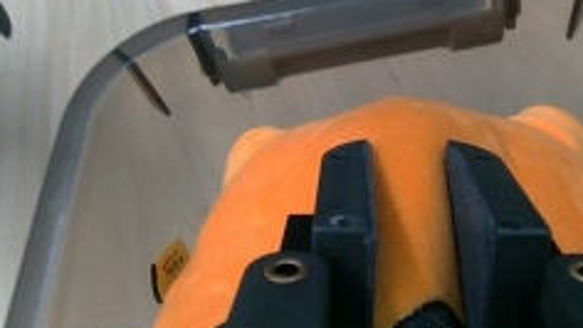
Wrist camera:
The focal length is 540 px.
Prompt: Depth of the spot at x=124, y=94 minus depth of the toy @ x=411, y=173?
(A) 3.9 centimetres
(B) 6.5 centimetres
Response: B

Prompt: Depth of the spot at x=297, y=156 minus depth of the spot at x=389, y=193?
(A) 4.8 centimetres
(B) 2.7 centimetres
(C) 8.3 centimetres
Response: B

Prompt: Depth of the spot at x=35, y=270 minus depth of the spot at x=376, y=307?
(A) 10.4 centimetres
(B) 4.8 centimetres
Response: B

Prompt: How far off is the spot at x=497, y=302 from whoever took this picture?
(A) 7.0 centimetres
(B) 3.6 centimetres
Response: A

Prompt: Give the depth of the spot at x=80, y=277 relative to the camera.
(A) 24.1 centimetres
(B) 13.1 centimetres
Response: B

Prompt: Determine the distance from the spot at x=124, y=94 to the toy @ x=411, y=173.
(A) 15.0 centimetres
(B) 9.7 centimetres
Response: B

